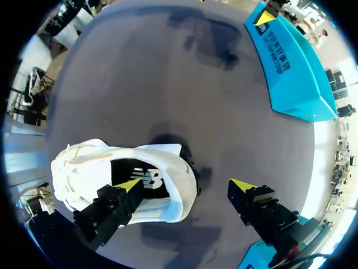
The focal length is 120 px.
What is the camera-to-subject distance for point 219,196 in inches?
8.04

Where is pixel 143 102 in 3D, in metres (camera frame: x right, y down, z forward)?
(-0.078, -0.062, 0.193)

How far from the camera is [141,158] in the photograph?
10.9cm

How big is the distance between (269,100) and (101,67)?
1.355 ft

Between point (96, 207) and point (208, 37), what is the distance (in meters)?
0.363

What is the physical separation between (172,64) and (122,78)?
0.103m

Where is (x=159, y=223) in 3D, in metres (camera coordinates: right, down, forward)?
(-0.056, 0.172, 0.187)

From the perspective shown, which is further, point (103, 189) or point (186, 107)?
point (186, 107)

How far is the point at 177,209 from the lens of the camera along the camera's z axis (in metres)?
0.079

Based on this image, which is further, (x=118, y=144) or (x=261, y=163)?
(x=261, y=163)

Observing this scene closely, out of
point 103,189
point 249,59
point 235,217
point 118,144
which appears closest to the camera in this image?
point 103,189

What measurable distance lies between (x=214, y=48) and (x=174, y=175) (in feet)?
0.939

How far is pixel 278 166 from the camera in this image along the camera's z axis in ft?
0.746

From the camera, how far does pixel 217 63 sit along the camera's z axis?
21.5 cm

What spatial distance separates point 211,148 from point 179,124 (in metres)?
0.070

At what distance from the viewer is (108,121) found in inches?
7.22

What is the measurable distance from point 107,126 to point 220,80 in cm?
23.8

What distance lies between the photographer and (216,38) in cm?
22.0

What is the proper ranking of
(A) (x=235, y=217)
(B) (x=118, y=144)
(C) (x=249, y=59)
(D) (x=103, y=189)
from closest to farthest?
(D) (x=103, y=189), (B) (x=118, y=144), (A) (x=235, y=217), (C) (x=249, y=59)

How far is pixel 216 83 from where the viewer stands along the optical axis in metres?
0.212

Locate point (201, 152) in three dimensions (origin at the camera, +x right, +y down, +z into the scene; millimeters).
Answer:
(25, 25, 203)

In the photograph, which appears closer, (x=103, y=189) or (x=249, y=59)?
(x=103, y=189)

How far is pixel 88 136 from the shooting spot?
17.5 centimetres
